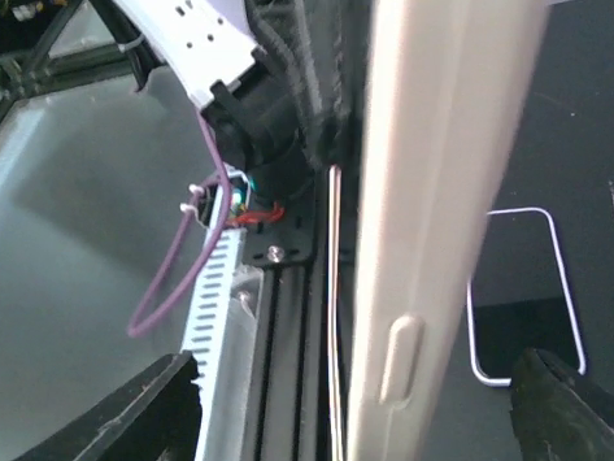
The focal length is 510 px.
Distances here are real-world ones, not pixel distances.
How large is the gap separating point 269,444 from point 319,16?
1.214ft

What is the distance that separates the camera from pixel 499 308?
0.386 metres

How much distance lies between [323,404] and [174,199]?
30.3 centimetres

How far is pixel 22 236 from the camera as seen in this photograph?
2.067 ft

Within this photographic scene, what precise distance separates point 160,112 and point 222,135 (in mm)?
316

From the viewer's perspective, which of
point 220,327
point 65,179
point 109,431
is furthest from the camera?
point 65,179

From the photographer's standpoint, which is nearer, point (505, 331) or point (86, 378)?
point (505, 331)

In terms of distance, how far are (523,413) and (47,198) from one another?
0.686 meters

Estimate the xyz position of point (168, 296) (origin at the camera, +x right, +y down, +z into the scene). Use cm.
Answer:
(-13.3, 6.3, 50.6)

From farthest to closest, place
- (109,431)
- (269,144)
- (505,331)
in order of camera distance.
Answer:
1. (269,144)
2. (505,331)
3. (109,431)

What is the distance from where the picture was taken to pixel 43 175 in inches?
27.49

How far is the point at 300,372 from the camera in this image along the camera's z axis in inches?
16.53

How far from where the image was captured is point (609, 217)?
1.344 ft

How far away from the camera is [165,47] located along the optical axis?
0.407 metres

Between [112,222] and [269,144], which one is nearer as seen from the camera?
[269,144]

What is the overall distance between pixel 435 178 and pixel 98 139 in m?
0.743

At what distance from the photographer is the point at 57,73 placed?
34.68 inches

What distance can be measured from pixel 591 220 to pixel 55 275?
0.540m

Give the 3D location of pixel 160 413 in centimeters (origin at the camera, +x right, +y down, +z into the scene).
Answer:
(-2.2, 2.7, 7.9)

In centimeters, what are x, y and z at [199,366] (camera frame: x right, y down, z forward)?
(-9.1, 11.6, 44.8)

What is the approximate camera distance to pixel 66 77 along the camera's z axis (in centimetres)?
86.0

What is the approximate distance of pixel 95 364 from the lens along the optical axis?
1.588ft

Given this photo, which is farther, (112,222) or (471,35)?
(112,222)
